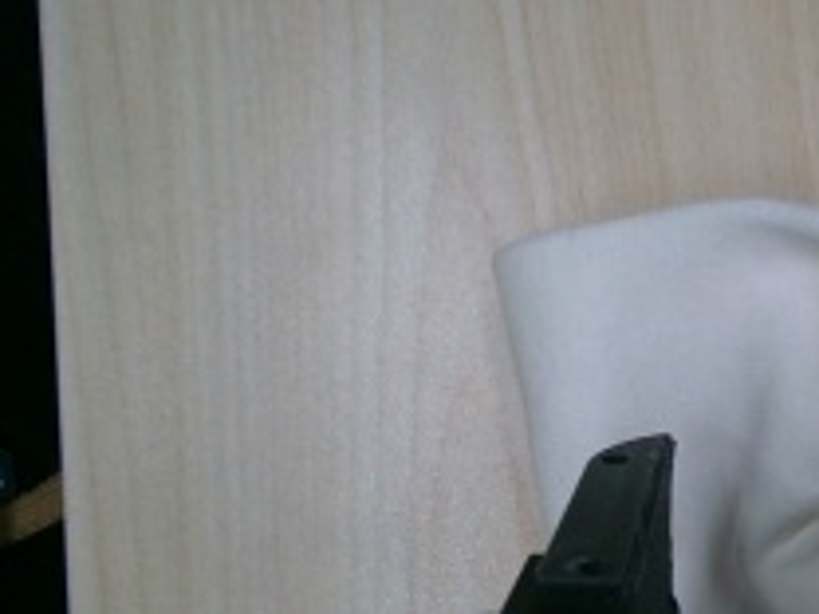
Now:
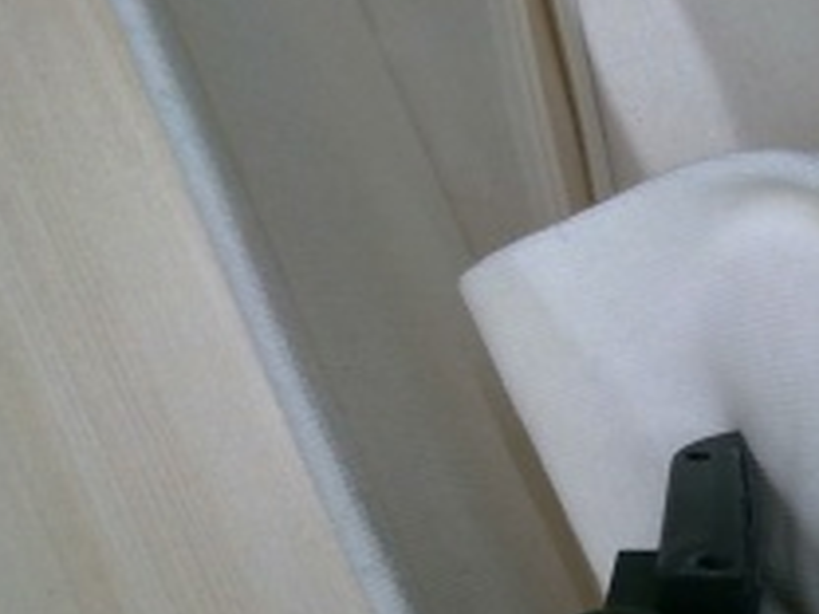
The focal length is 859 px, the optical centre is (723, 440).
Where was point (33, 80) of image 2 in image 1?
out of view
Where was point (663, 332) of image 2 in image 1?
moved
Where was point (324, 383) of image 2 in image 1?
moved
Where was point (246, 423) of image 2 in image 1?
out of view
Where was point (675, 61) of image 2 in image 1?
out of view
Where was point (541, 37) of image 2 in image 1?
out of view
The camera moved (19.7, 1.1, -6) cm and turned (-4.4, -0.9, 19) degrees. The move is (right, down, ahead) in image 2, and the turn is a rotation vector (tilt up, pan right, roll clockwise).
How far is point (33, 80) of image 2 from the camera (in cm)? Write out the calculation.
Match in image 1: out of view, so can't triangulate
Depth by eye ≈ 20.0 cm
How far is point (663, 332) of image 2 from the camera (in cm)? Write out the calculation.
Match in image 1: it moved, so can't triangulate
Depth by eye ≈ 10.1 cm
